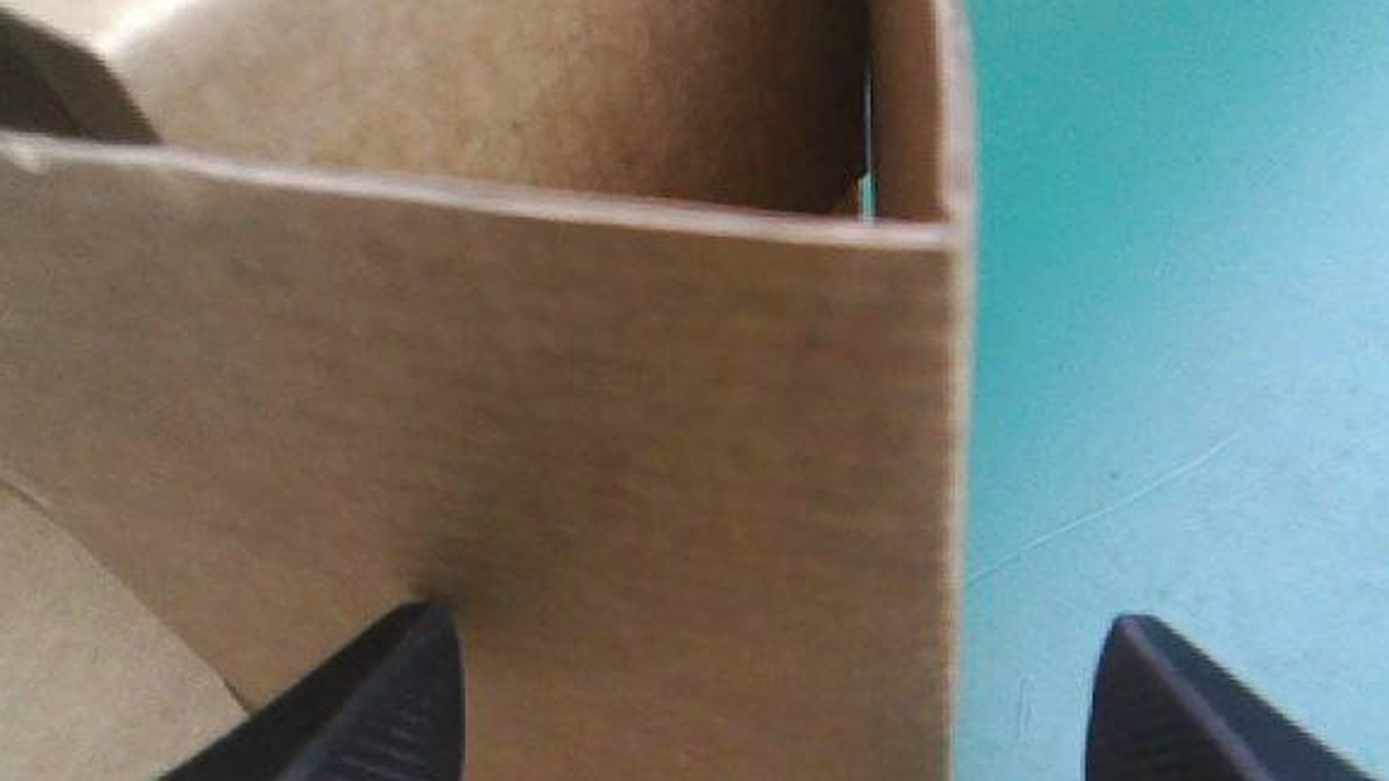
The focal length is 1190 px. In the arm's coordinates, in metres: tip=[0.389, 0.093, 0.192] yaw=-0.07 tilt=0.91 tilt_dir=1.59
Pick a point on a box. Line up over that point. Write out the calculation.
Box: pixel (599, 461)
Where the gripper would land: (777, 693)
Offset right in the picture ≈ -0.011 m
Offset up in the picture ≈ 0.008 m
Picture right, in the arm's axes = (cos(yaw), sin(yaw)) = (cos(-0.07), sin(-0.07)) = (0.998, -0.070)
Picture up, in the arm's axes = (-sin(yaw), cos(yaw)) = (0.070, 0.998)
Move = offset right × picture right + offset up × picture up = -0.011 × (0.998, -0.070) + 0.008 × (0.070, 0.998) = (-0.010, 0.009) m
Goal = tip + move = (0.389, 0.093) + (-0.010, 0.009) = (0.379, 0.102) m
Distance to move = √((-0.010)² + 0.009²) = 0.013 m
Lined up already (within 0.02 m)? 0.013 < 0.02, so yes
